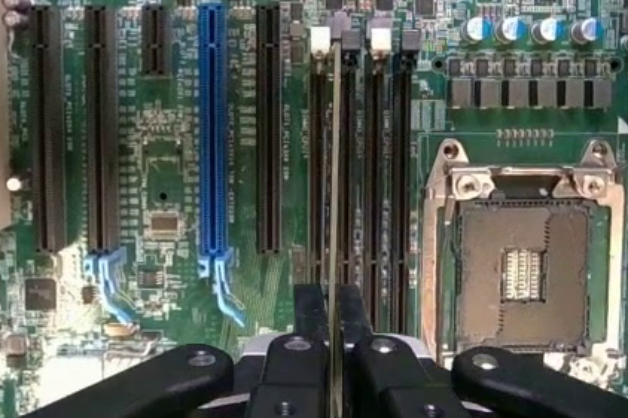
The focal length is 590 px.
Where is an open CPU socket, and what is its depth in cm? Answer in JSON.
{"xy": [529, 264], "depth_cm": 21.9}
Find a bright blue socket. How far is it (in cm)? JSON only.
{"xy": [210, 139], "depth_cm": 20.8}
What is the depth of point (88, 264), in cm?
21.3
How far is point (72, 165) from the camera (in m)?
0.217
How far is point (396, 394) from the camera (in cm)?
9.0
